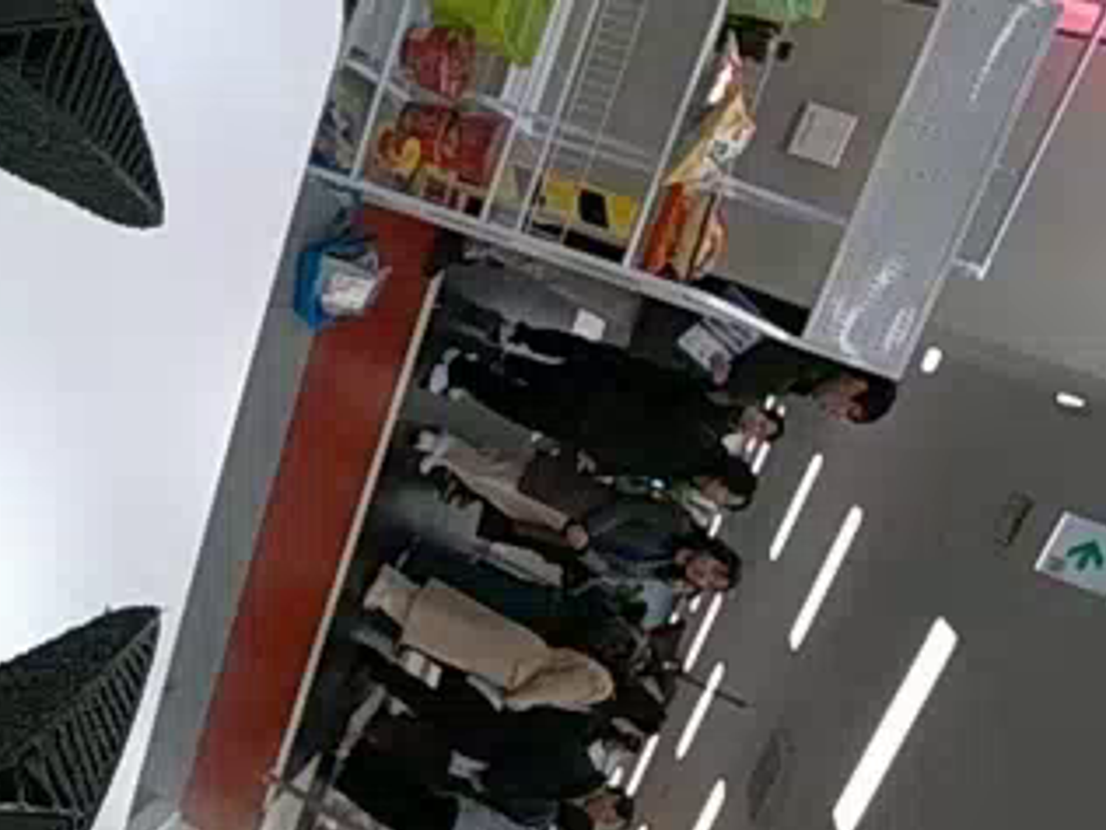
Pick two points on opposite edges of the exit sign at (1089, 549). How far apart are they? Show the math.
True span ≈ 24.0 cm
Edge pixels: (1074, 587), (1100, 522)
Span in the image = √((1100 - 1074)² + (587 - 522)²) = 70 px
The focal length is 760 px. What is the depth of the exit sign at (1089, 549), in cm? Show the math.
Distance from the camera = focal length · true span / span in the image = 760 · 24.0 / 70 = 260.6 cm
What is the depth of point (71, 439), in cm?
41.3
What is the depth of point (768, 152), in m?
1.905
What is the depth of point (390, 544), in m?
4.010
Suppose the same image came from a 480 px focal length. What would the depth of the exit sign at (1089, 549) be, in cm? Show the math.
Distance from the camera = focal length · true span / span in the image = 480 · 24.0 / 70 = 164.6 cm
